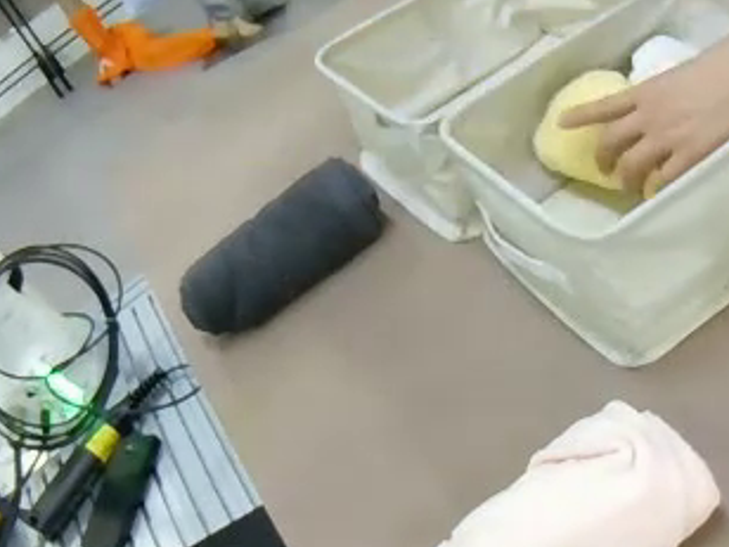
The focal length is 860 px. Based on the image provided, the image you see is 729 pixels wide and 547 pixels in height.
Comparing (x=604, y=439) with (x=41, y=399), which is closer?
(x=604, y=439)

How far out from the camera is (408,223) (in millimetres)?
826

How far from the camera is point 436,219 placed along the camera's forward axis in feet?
2.619

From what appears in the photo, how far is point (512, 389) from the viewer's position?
0.643m

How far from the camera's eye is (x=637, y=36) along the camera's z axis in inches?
28.26

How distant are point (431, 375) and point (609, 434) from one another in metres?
0.215

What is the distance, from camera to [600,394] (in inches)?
23.75

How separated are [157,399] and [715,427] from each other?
0.711 meters

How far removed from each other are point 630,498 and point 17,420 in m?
0.832

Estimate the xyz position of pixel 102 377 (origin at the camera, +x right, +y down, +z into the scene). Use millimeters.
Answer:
(-346, 131, 1090)

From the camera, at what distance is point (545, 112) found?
0.717 meters

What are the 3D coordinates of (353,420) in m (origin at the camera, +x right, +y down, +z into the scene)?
(-0.010, 0.118, 0.692)

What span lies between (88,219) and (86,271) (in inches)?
80.13

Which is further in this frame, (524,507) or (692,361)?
(692,361)

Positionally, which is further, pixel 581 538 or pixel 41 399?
pixel 41 399

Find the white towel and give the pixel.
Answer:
[661, 53]

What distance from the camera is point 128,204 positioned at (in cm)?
111.2

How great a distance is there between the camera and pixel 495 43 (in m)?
0.923
